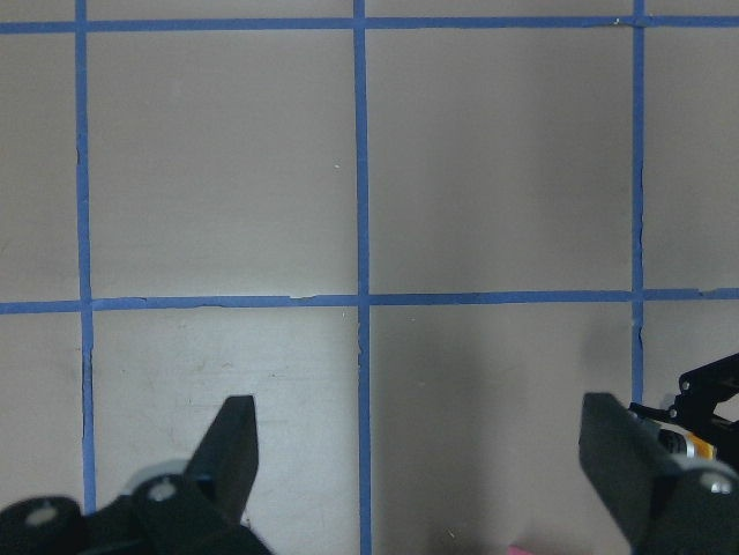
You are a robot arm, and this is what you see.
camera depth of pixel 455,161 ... 46 cm
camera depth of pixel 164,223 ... 46 cm
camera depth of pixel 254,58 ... 46 cm
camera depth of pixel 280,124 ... 46 cm
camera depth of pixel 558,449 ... 47 cm
